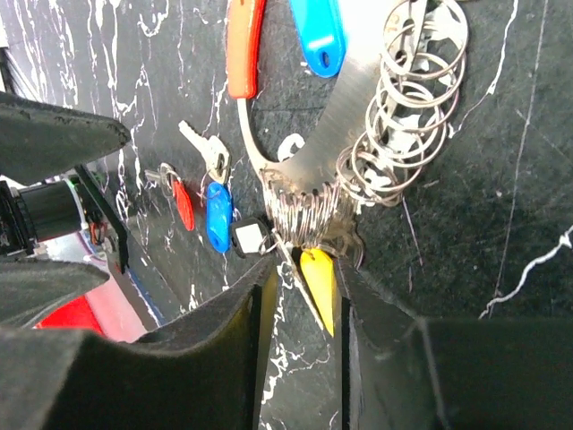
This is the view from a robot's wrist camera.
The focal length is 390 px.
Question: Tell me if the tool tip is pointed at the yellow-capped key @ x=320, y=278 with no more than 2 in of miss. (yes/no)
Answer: Yes

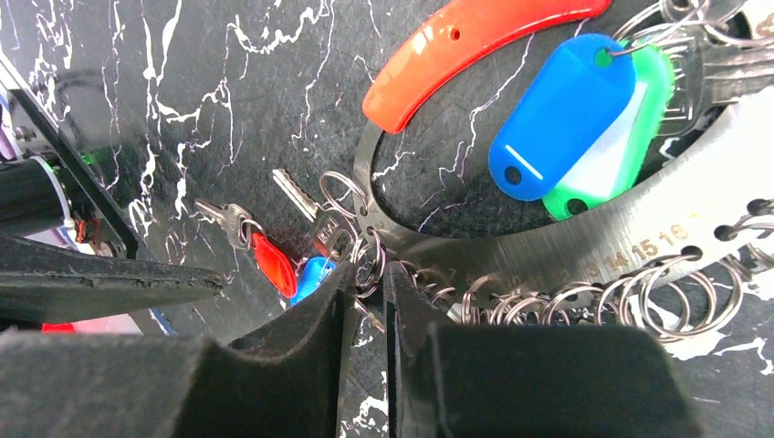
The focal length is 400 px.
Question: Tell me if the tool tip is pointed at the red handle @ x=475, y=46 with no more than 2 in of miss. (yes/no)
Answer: No

